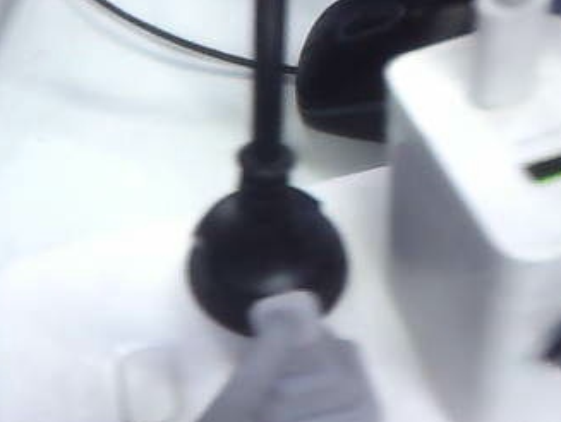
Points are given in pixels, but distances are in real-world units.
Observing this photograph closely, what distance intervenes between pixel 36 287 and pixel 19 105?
0.106m

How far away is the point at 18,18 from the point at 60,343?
0.168m

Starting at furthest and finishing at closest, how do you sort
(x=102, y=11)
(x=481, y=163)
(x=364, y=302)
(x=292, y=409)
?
(x=102, y=11)
(x=364, y=302)
(x=292, y=409)
(x=481, y=163)

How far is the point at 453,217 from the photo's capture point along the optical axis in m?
0.126

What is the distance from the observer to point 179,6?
290 mm

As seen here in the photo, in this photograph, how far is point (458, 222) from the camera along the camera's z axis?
0.124 m

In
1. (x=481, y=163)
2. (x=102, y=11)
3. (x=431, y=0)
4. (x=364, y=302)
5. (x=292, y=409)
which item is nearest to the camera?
(x=481, y=163)

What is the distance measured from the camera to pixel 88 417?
0.161 meters

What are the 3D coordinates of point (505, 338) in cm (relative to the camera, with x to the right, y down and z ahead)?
(3.6, 2.1, 12.8)

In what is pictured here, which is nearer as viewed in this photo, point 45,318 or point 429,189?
point 429,189

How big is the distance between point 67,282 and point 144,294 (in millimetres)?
19

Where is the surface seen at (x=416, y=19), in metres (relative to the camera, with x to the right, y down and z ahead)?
(0.041, -0.058, 0.235)

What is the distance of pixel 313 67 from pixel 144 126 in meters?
0.059

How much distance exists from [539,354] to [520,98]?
4.3 centimetres

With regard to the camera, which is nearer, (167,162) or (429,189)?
(429,189)

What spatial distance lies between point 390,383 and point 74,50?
17.8 cm

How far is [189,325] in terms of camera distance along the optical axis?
171 mm

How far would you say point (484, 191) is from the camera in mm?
119

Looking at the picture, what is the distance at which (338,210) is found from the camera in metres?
0.186

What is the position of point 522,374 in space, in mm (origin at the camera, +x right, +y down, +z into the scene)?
(42, 28, 138)

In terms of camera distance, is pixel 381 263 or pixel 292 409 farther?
pixel 381 263

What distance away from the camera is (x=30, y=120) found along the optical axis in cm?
26.0

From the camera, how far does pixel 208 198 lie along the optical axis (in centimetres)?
23.5
